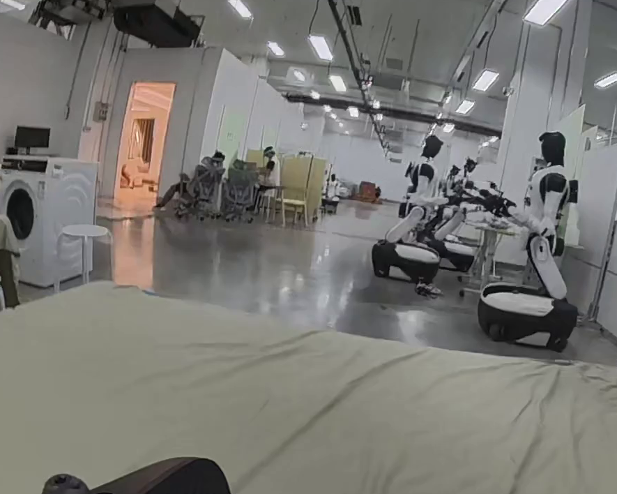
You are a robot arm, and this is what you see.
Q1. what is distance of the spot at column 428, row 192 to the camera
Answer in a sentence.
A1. The distance from the camera to the spot at column 428, row 192 is 3.94 meters.

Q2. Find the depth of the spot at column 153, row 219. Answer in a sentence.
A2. Relative to the camera, the spot at column 153, row 219 sits at a depth of 6.42 meters.

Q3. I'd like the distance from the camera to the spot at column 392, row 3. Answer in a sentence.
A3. The camera sees the spot at column 392, row 3 at a depth of 7.67 meters.

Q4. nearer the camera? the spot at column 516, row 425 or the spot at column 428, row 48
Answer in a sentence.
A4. In this photo, of the spot at column 516, row 425 and the spot at column 428, row 48, the one closer to the camera is the spot at column 516, row 425.

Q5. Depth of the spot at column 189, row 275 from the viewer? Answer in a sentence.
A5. From where the picture was taken, the spot at column 189, row 275 is about 3.59 meters away.

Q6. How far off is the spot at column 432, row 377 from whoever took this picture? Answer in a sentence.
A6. The spot at column 432, row 377 has a depth from the camera of 0.92 meters.

